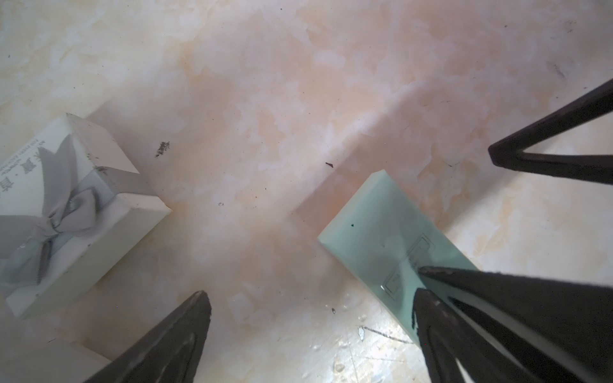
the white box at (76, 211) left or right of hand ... left
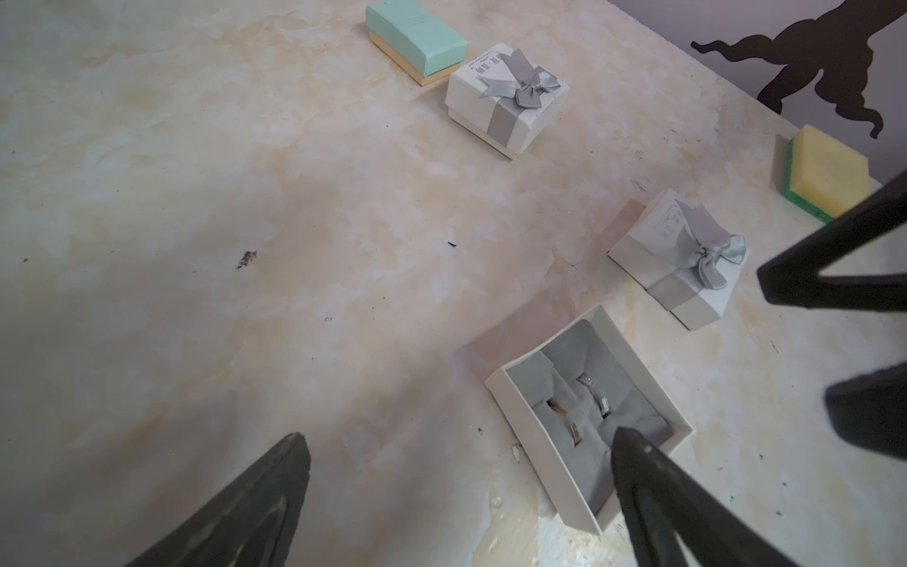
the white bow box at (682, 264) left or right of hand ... right
